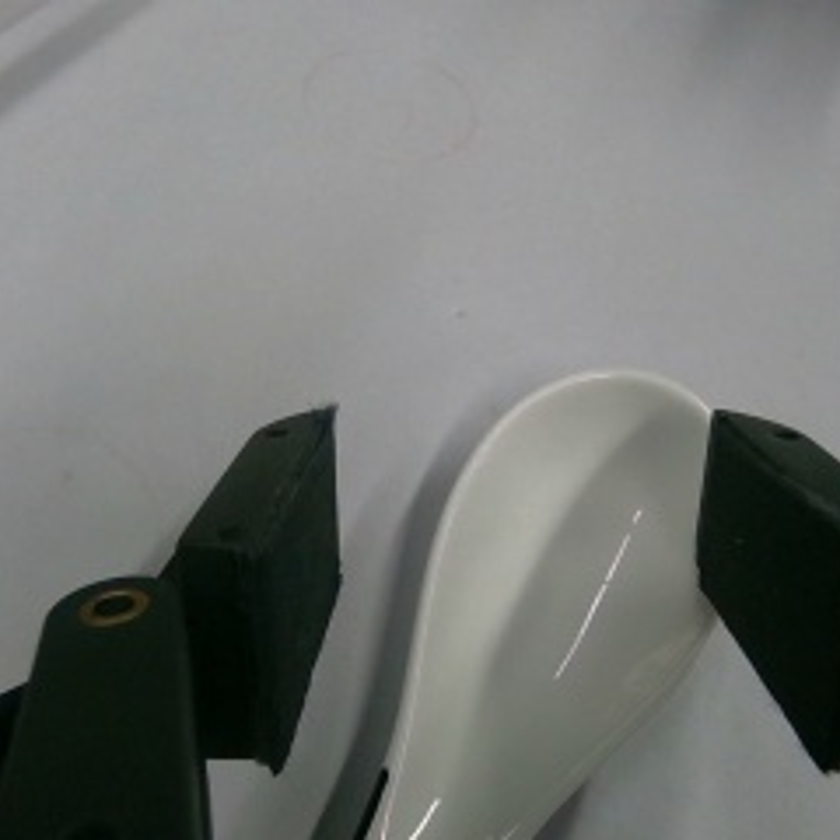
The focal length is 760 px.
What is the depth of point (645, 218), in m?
0.171
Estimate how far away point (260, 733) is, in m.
0.071
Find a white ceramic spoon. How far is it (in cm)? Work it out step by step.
Pixel: (554, 614)
Endpoints: (425, 588), (699, 648)
Size in pixels = sqrt((699 - 425)**2 + (648 - 588)**2) = 280 px
Physical size ~ 3.8 cm
Depth = focal length * physical size / size in pixels = 760 * 3.8 / 280 = 10.3 cm
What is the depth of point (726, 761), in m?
0.115
